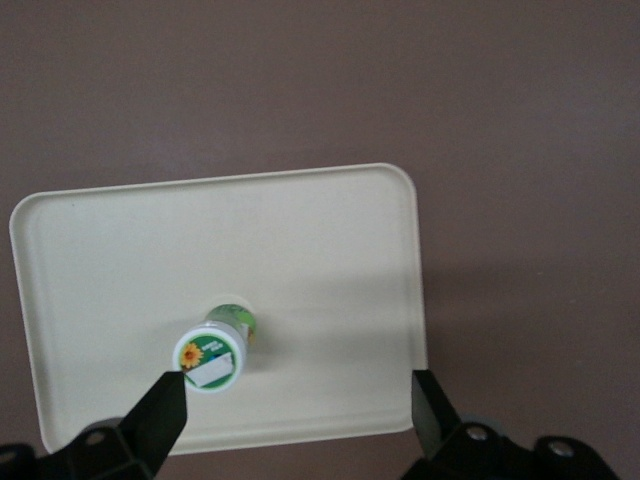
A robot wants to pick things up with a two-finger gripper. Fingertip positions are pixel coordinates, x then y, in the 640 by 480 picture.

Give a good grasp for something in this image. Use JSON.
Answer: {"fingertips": [[180, 320], [256, 368]]}

